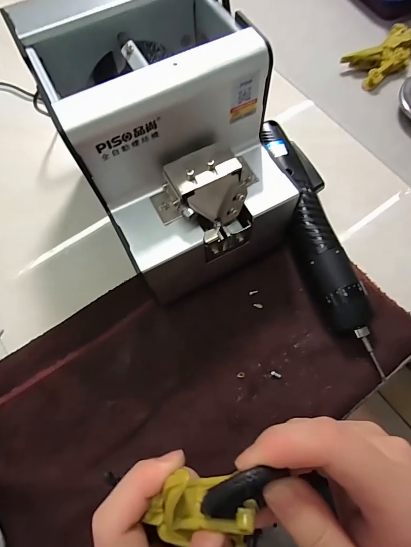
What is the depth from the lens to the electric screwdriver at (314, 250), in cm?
26.6
